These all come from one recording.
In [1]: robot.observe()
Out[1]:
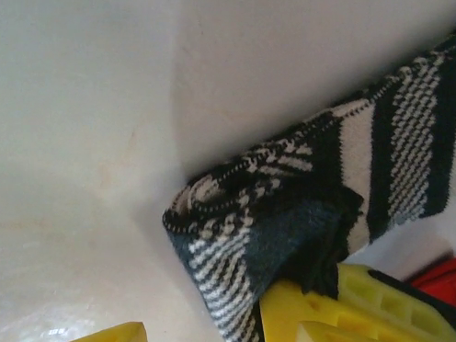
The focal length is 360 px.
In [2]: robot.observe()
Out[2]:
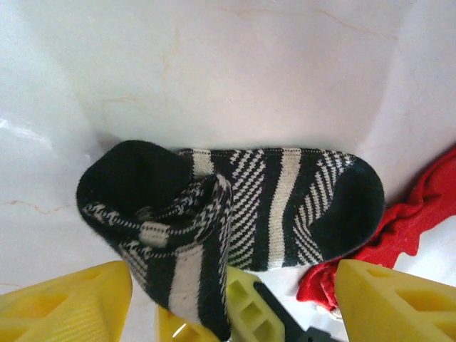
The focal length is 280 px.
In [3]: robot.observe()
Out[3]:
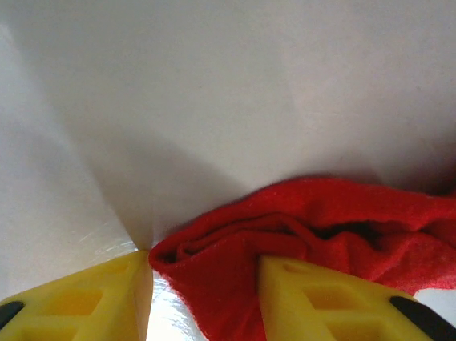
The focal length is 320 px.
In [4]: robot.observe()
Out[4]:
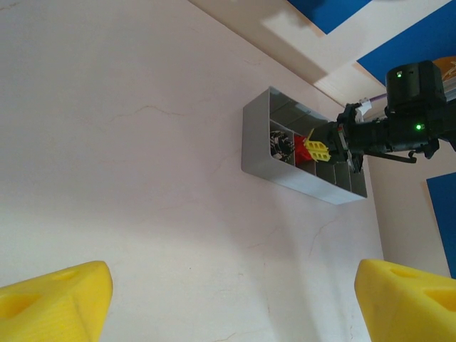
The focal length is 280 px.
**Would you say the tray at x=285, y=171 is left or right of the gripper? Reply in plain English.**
To reach the tray at x=285, y=171, the hand has to go right.

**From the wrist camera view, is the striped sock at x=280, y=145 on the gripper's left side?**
Nope.

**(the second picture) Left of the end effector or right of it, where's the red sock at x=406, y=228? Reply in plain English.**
Relative to the gripper, the red sock at x=406, y=228 is on the right.

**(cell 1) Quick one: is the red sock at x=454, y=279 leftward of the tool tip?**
Nope.

